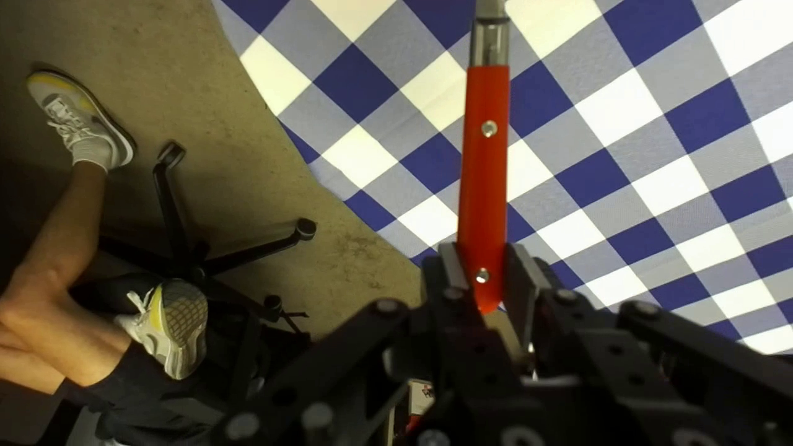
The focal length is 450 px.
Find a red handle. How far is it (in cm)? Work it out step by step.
Position in the image: (483, 183)
Opposite edges: (460, 188), (505, 189)
Span in pixels = sqrt((505 - 460)**2 + (189 - 188)**2) = 45 px
Real span ~ 1.6 cm
Depth = focal length * real span / span in pixels = 450 * 1.6 / 45 = 16.0 cm
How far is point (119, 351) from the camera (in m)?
0.952
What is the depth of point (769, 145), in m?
0.323
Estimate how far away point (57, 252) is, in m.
0.953
